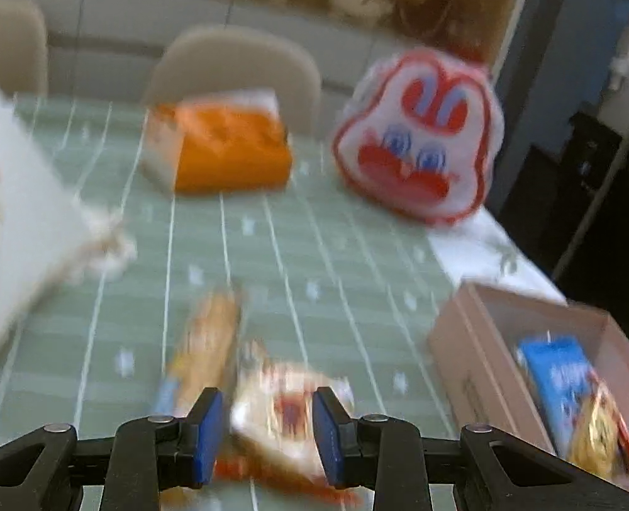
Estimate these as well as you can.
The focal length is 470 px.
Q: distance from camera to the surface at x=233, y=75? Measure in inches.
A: 39.8
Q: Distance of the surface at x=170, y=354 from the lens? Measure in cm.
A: 29.3
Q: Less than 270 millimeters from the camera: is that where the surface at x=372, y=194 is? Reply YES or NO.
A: NO
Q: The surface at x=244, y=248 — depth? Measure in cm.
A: 42.7
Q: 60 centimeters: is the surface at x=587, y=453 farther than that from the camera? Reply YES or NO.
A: NO
